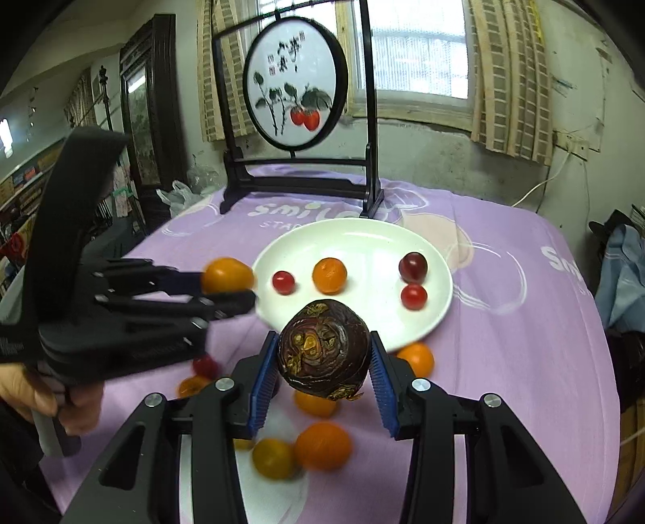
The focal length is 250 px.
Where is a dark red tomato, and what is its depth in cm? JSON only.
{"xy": [413, 295], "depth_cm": 27.0}
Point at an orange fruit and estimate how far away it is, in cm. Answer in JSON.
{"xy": [330, 271], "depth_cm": 29.7}
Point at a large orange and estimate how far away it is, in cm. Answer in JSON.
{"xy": [227, 273], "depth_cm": 16.3}
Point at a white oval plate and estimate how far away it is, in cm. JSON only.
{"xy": [370, 248], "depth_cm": 37.4}
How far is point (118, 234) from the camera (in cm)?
138.8
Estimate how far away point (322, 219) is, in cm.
45.8
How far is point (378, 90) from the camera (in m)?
0.829
